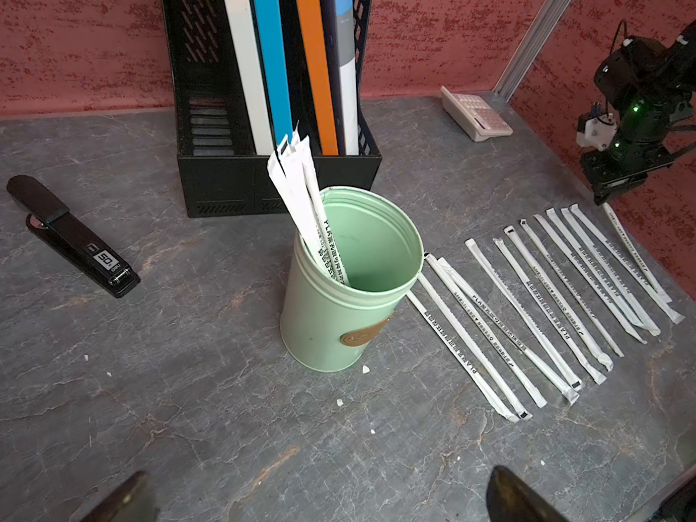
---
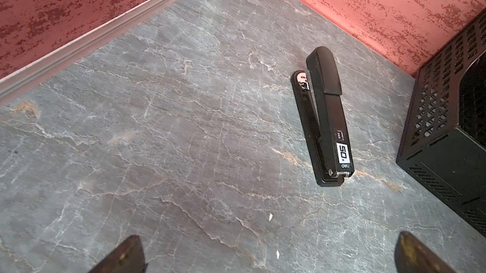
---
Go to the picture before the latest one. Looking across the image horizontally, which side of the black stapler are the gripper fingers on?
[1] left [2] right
2
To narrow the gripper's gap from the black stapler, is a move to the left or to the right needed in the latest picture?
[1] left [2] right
2
